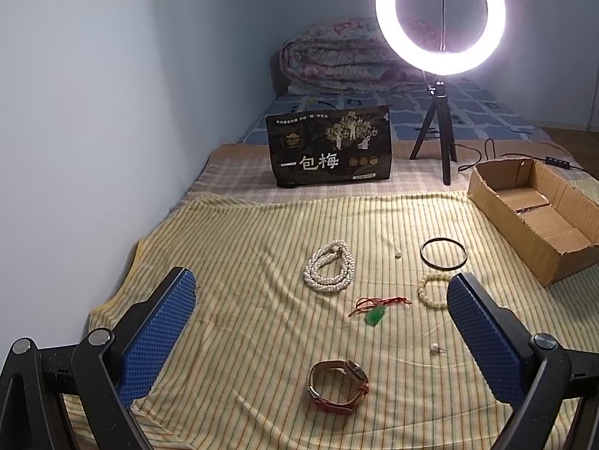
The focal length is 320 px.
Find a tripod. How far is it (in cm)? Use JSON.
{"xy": [440, 109], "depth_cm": 58.6}
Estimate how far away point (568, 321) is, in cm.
27.5
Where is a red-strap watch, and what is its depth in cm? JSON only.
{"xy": [352, 370], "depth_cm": 27.3}
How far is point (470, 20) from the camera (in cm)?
49.5
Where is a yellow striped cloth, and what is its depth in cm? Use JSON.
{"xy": [227, 411], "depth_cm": 24.6}
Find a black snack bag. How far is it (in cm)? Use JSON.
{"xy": [321, 146], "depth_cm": 60.0}
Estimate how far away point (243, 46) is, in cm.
96.3
